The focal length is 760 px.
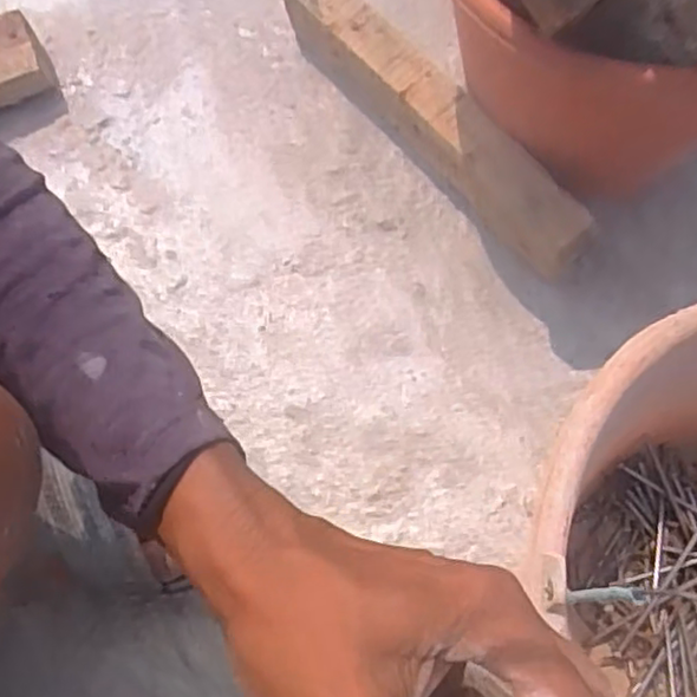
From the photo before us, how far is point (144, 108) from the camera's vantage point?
0.67 meters

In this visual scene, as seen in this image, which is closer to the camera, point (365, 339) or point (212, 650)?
point (212, 650)

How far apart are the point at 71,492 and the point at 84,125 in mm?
327

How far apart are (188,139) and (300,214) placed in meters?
0.12

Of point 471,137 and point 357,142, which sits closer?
point 471,137

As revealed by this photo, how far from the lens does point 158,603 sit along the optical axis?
21.39 inches

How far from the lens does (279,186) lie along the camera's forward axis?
2.074ft

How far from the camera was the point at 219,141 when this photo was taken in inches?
25.82

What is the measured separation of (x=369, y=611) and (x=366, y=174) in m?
0.47

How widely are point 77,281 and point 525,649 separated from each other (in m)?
0.20

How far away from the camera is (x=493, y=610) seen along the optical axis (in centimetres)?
22.0

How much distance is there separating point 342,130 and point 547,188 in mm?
184

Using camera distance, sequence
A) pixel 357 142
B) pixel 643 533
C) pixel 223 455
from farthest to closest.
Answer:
pixel 357 142 → pixel 643 533 → pixel 223 455

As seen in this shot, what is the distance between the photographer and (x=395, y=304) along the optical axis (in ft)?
1.97

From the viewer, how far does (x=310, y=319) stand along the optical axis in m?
0.60

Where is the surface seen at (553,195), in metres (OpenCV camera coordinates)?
(0.150, -0.110, 0.564)

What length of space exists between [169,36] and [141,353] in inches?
20.74

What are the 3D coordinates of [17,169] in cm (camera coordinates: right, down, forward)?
(-12.3, -6.6, 29.3)

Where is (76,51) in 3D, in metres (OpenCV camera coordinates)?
(-0.238, -0.258, 0.695)

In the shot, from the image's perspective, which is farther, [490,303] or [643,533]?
[490,303]

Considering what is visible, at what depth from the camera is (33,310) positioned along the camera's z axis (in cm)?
26.6

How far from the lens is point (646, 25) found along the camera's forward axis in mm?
392

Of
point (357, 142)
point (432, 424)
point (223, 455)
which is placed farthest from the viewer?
point (357, 142)
